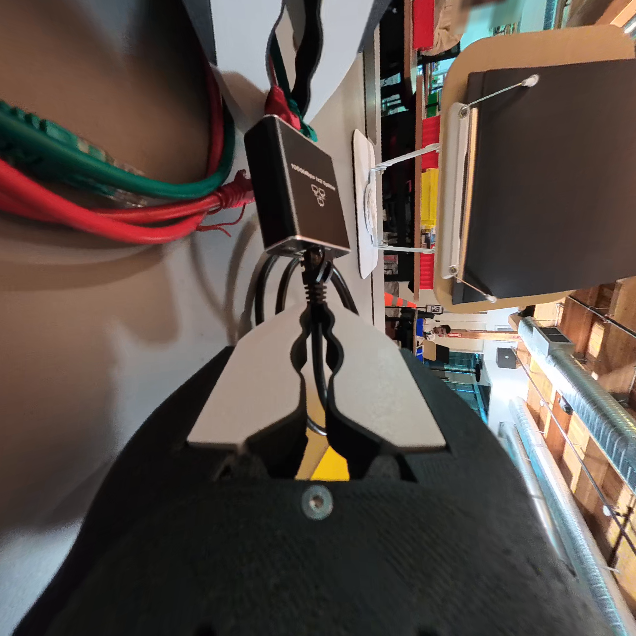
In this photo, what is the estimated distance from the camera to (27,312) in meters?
0.078

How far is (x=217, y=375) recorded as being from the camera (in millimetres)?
83

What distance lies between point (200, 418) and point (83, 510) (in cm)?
6.7

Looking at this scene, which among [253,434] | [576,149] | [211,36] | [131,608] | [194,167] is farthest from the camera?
[576,149]

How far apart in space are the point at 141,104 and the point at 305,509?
150mm

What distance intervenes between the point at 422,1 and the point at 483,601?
7.470 ft

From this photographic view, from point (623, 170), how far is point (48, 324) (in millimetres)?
623

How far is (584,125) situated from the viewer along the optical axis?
344mm

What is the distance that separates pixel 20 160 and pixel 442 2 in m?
2.689

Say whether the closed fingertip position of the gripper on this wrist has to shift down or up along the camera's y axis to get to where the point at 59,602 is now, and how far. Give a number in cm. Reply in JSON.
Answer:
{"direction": "down", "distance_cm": 5.1}

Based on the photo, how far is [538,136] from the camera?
34.2 centimetres

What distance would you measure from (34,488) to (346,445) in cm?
9.5

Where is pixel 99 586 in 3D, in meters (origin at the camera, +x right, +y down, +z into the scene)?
(-0.033, 0.040, 0.040)

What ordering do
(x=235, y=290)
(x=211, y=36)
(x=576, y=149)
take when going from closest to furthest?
(x=211, y=36) → (x=235, y=290) → (x=576, y=149)

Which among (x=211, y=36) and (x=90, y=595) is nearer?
(x=90, y=595)

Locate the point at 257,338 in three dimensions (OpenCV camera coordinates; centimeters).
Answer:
(-2.3, 0.8, 10.0)

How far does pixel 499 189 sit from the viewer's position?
359 millimetres

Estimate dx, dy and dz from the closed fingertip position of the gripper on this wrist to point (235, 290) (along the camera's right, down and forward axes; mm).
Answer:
(-50, -10, 17)

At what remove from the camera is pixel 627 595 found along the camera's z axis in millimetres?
3476

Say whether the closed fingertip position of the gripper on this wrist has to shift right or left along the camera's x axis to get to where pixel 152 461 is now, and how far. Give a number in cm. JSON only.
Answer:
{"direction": "left", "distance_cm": 3.7}

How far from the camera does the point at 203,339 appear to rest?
0.460 feet

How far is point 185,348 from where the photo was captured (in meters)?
0.130

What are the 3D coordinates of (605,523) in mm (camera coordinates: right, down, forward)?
(4346, 3100, 4031)

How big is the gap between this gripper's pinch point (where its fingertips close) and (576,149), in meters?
0.455

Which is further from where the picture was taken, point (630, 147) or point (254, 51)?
point (630, 147)

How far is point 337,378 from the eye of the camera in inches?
3.26

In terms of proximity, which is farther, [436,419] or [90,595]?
[436,419]
